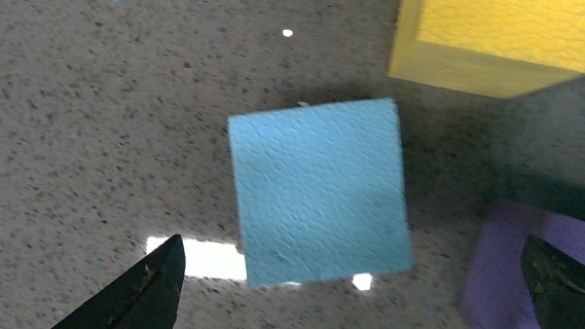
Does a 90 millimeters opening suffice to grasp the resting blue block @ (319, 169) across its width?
Yes.

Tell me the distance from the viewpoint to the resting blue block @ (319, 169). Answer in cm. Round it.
13

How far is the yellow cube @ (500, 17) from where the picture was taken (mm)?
122

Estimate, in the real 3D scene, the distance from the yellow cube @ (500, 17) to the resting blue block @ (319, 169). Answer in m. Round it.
0.07

